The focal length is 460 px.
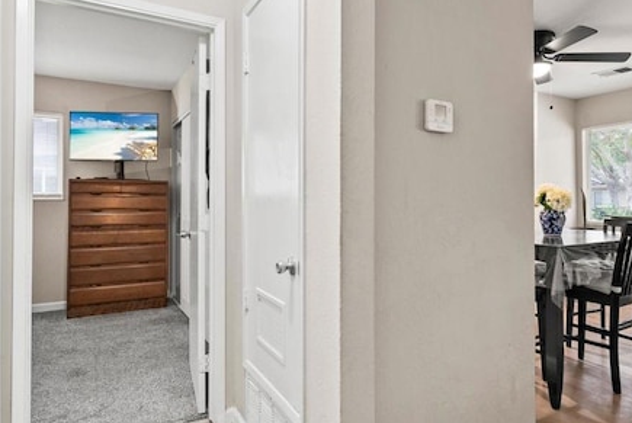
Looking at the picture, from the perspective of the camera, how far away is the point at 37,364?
3374 millimetres

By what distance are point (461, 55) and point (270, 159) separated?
2.84ft

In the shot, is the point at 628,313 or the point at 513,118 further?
the point at 628,313

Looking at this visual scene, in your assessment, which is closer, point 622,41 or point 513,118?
point 513,118

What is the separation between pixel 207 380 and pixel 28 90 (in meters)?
1.63

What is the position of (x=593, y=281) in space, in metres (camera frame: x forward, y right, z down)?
(2.71, 1.73, 0.43)

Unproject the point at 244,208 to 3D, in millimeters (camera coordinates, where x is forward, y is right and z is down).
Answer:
(2248, -335, -15)

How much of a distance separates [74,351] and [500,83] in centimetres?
349

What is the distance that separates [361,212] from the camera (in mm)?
1402

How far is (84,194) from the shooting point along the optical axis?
4.67m

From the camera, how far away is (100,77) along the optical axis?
196 inches

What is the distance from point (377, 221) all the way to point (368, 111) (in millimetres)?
365

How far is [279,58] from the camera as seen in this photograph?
6.02 feet

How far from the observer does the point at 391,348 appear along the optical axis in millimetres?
1559

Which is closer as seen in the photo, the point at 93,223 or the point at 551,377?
the point at 551,377

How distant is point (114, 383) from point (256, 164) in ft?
6.00

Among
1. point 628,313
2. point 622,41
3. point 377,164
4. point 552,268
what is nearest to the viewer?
point 377,164

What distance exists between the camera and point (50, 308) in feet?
16.1

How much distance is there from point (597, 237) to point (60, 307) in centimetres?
499

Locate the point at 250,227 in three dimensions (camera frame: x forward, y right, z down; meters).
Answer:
(2.18, -0.30, 0.07)

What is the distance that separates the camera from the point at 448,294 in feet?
5.53

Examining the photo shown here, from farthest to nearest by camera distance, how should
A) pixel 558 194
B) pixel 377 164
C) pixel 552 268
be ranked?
pixel 558 194 → pixel 552 268 → pixel 377 164

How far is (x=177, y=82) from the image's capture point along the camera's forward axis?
200 inches
